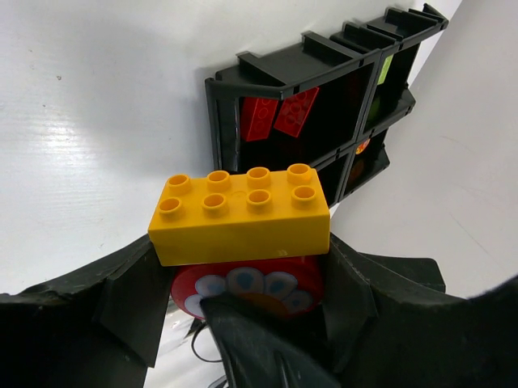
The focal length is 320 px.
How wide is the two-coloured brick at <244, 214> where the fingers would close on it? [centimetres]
roughly 3.5cm
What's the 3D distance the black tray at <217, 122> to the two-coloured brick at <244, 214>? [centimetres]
About 20.2cm apart.
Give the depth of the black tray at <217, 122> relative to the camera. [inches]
Estimated at 11.7in.
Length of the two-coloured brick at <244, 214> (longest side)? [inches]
Best guess, 2.5in.
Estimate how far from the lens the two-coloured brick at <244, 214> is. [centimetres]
It's roughly 11.3cm from the lens.
